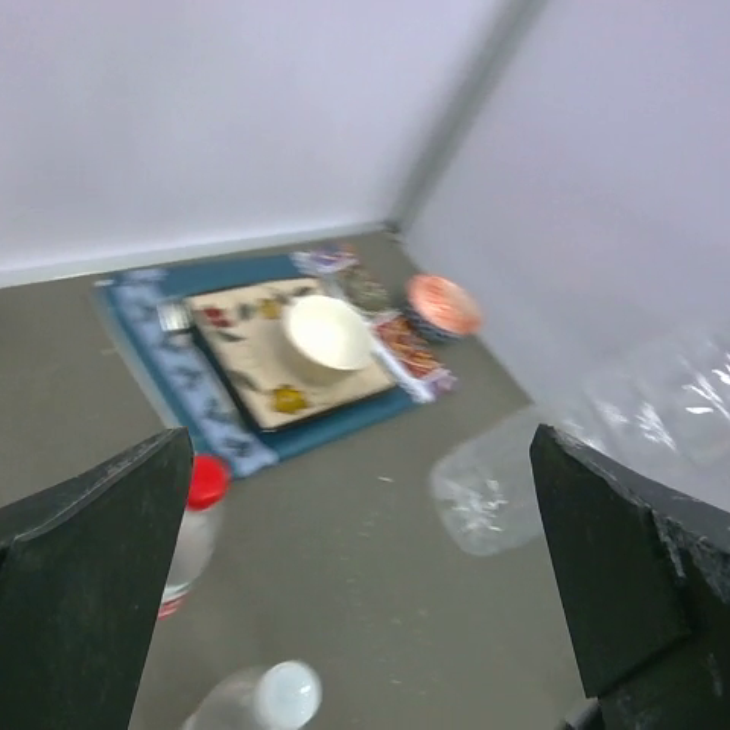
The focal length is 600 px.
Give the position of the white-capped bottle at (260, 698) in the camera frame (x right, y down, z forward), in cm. (-4.9, 17.2, 30.5)
